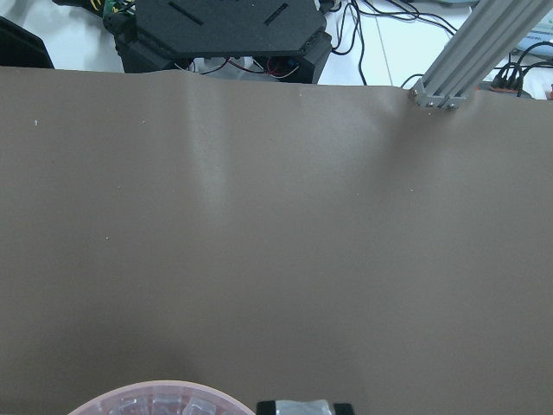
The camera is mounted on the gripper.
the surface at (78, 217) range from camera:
409 mm.
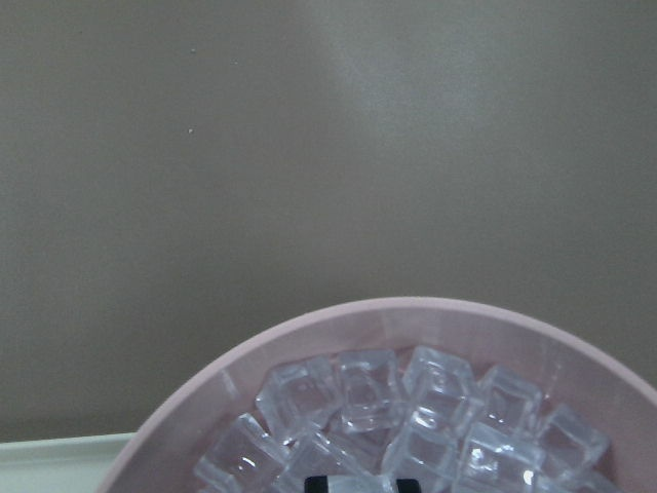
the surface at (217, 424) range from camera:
160 mm.
